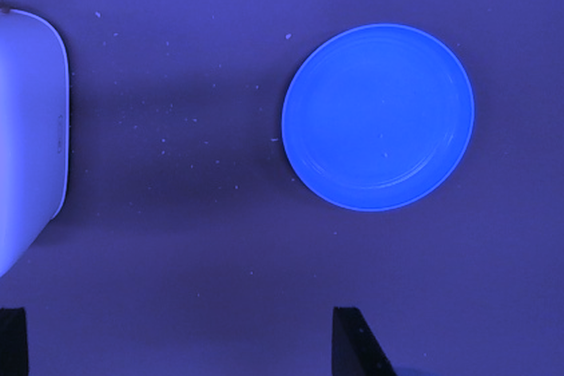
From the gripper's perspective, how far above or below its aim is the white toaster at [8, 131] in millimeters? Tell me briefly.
Roughly 34 mm up.
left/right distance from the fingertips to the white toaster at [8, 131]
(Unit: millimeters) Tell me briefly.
Something like 150 mm to the left.
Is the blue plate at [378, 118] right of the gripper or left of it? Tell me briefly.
Looks like right.
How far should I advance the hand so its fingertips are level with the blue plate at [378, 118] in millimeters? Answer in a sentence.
That'd be 389 mm.
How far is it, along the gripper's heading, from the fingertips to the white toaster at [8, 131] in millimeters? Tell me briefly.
Roughly 243 mm.
